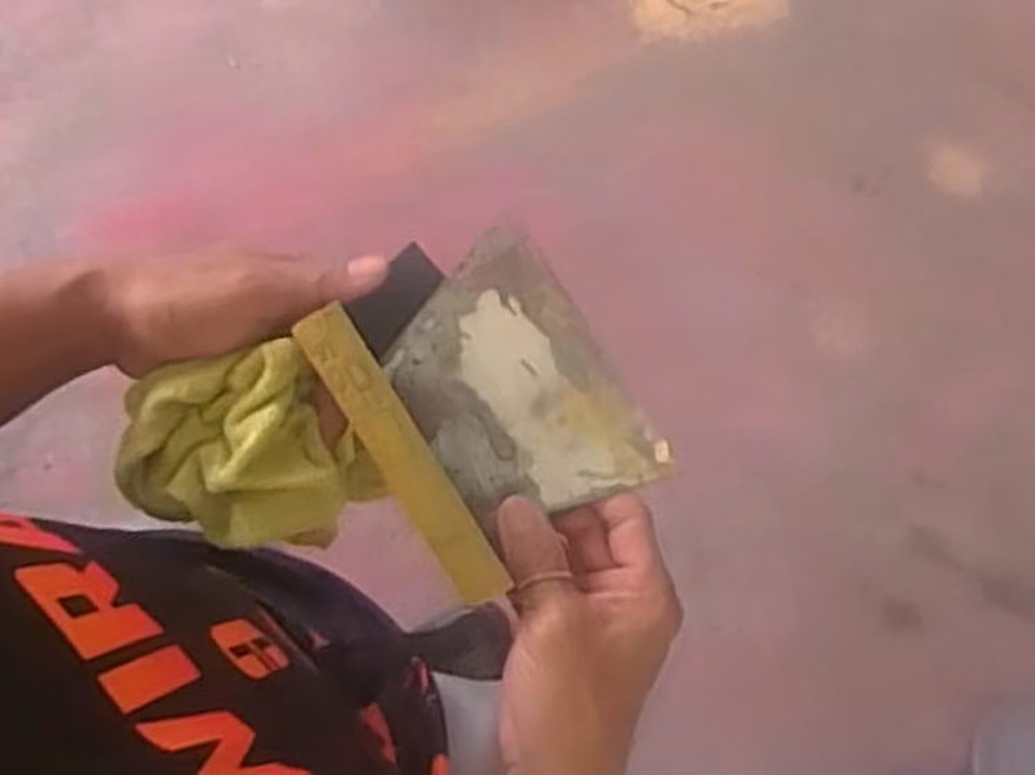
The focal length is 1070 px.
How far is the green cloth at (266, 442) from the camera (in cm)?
49.5
